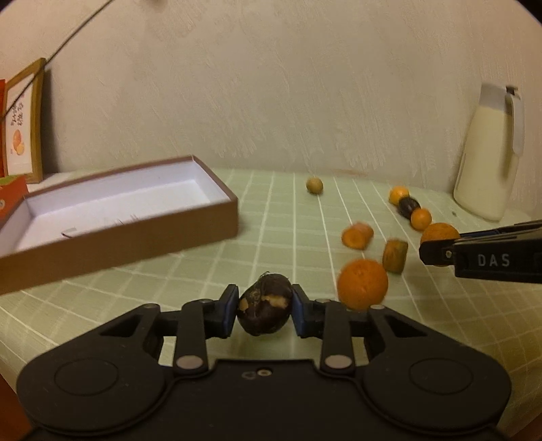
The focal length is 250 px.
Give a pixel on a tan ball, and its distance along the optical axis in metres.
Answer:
(314,186), 0.379 metres

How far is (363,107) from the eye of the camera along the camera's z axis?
0.42 metres

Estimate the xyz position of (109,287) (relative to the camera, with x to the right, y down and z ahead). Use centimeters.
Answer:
(-14.3, 5.2, 19.7)

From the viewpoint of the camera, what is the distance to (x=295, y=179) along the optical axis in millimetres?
445

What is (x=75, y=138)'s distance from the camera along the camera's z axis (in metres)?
0.49

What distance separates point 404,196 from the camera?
339 millimetres

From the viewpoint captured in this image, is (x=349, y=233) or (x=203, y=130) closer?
(x=349, y=233)

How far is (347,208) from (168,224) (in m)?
0.25

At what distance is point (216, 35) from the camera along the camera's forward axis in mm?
371

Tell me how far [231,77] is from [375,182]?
1.129 ft

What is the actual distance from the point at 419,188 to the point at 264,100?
361mm

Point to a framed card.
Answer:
(24, 122)

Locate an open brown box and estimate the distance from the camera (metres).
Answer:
(136,225), 0.212 metres

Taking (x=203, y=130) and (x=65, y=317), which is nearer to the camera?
(x=65, y=317)

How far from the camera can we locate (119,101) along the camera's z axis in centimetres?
44.2

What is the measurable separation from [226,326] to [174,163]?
14.21 inches

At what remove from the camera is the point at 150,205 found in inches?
13.19

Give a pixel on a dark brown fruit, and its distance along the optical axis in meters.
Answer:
(265, 315), 0.121 meters

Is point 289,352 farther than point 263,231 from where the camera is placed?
No

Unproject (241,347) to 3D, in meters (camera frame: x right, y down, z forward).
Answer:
(-0.016, 0.079, 0.159)

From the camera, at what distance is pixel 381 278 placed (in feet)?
0.59
